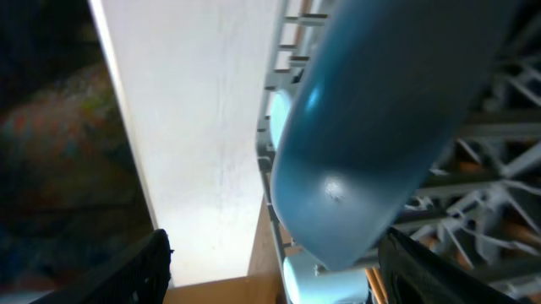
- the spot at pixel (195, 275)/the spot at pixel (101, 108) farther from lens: the spot at pixel (101, 108)
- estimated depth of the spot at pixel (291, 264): 1 foot
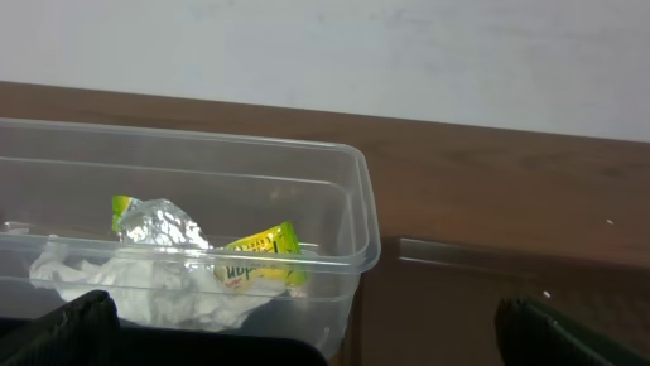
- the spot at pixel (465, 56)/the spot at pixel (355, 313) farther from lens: the spot at pixel (465, 56)
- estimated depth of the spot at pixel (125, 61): 2 feet
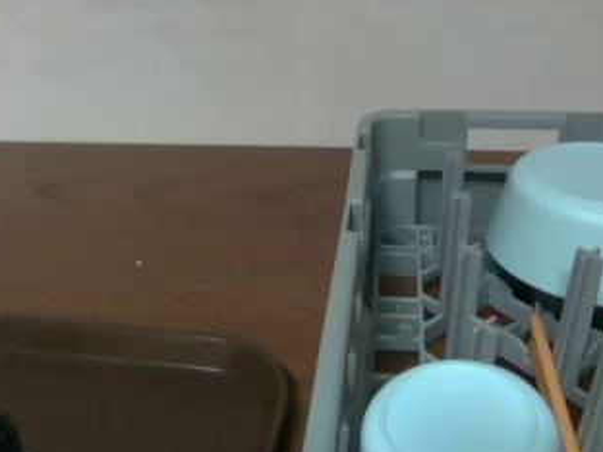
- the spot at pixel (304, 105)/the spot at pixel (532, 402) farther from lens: the spot at pixel (304, 105)
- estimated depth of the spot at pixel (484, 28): 2 feet
